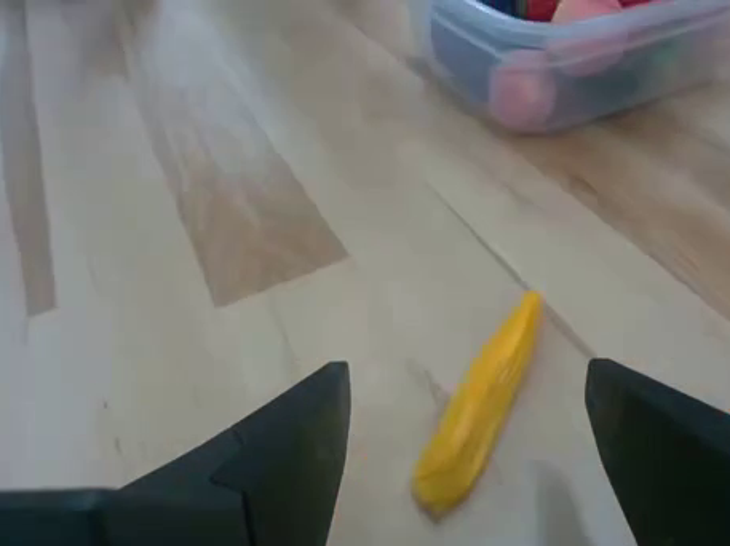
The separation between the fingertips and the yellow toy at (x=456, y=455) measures 2 centimeters.
